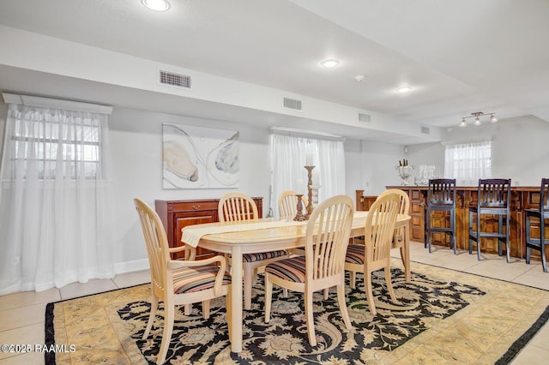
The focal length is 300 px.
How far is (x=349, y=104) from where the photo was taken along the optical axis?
4953 mm

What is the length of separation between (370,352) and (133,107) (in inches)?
143

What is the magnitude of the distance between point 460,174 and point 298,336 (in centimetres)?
635

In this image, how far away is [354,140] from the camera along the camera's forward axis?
6.79 metres

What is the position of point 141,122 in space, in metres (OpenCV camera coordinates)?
(-1.74, -0.78, 3.99)

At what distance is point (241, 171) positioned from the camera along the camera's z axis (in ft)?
16.0

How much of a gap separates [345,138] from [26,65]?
5194 mm

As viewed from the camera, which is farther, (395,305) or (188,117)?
(188,117)

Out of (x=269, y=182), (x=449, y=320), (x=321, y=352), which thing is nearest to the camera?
(x=321, y=352)

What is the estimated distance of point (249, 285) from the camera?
2604 mm

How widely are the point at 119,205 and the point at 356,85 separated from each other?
3402 millimetres

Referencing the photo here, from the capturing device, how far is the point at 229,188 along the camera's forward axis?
4707 mm

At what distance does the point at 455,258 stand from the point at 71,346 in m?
4.48

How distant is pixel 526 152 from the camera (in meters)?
5.92

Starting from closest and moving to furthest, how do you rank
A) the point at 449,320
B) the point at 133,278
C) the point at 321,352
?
the point at 321,352 → the point at 449,320 → the point at 133,278

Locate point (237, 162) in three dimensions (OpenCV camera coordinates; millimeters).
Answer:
(-587, -317, 4777)

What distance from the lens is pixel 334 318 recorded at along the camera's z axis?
2375 mm

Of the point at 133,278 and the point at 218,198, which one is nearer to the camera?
the point at 133,278

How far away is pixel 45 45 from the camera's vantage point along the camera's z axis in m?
2.57

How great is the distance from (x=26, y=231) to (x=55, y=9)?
229 centimetres

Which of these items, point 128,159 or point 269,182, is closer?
point 128,159

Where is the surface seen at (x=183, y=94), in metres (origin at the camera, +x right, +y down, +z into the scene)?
(-1.00, -0.96, 3.31)

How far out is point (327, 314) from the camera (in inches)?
96.7
